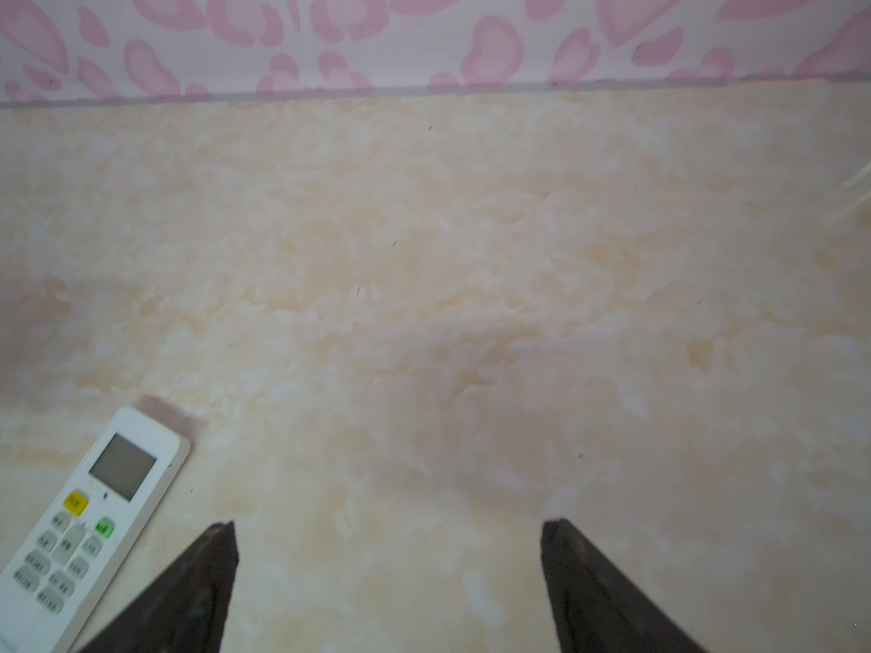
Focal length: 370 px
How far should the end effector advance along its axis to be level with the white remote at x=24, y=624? 2.1 inches.
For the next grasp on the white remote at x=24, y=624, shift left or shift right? Left.
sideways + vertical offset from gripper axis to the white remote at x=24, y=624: 7.6 inches to the left, 5.3 inches down.
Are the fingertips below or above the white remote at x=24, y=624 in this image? Above.
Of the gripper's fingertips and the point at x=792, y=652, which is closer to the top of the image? The gripper's fingertips.
